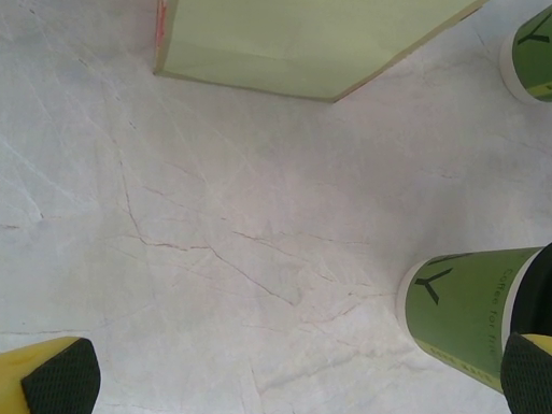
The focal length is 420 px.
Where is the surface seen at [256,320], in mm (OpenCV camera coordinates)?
(-11, 64, 239)

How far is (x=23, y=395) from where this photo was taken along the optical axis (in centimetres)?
7.2

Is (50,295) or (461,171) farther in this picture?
(461,171)

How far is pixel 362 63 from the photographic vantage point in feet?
0.665

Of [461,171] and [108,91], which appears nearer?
[108,91]

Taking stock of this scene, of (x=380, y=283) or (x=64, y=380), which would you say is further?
(x=380, y=283)

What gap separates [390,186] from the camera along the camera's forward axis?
0.276 m

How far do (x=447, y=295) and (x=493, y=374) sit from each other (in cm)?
4.7

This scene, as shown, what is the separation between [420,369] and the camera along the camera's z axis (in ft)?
0.899

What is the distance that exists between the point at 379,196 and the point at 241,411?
5.97 inches

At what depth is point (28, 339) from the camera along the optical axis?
20.1 cm

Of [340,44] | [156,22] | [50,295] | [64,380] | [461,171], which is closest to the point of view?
[64,380]

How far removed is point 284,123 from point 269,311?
11.0cm

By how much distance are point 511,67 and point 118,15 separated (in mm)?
273

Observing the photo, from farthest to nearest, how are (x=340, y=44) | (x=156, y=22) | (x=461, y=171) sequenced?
(x=461, y=171)
(x=156, y=22)
(x=340, y=44)

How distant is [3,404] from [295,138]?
208 mm

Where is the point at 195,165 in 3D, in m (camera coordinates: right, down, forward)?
(-0.044, -0.023, 0.233)

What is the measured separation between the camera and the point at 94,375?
95 millimetres

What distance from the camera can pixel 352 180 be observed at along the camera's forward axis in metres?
0.266

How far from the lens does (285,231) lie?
248 millimetres

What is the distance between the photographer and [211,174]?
0.774ft

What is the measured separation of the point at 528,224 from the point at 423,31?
219mm

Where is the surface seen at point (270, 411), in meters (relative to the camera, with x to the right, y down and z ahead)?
(-0.003, 0.114, 0.238)
